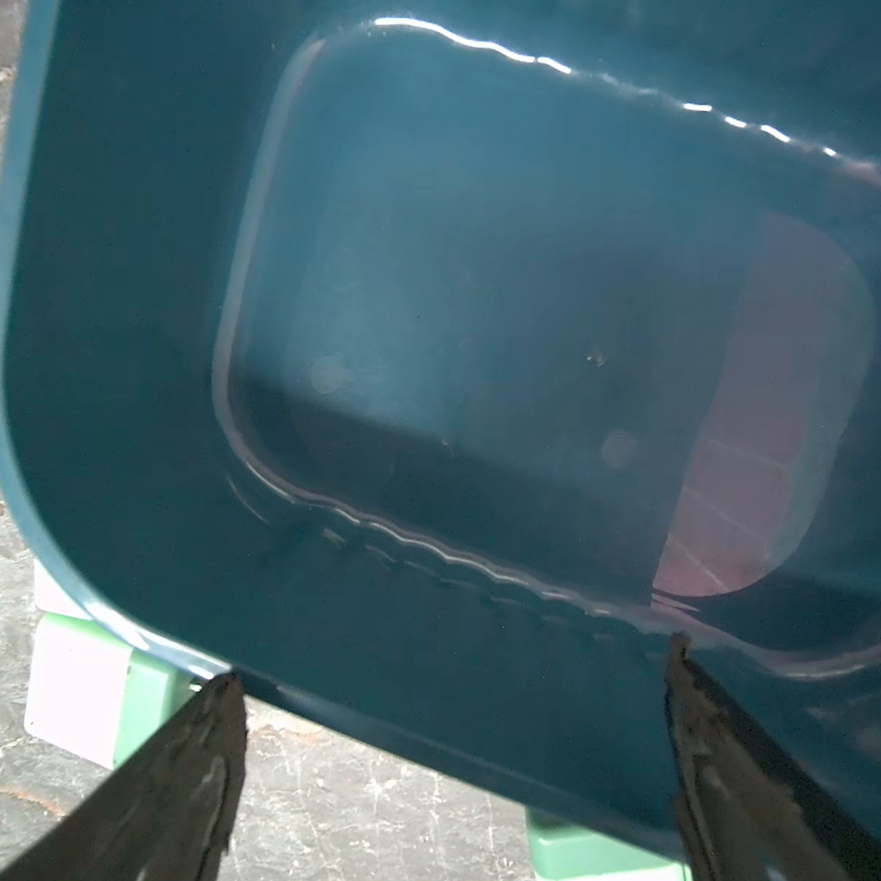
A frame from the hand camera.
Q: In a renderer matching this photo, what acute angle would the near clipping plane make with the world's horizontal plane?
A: 10°.
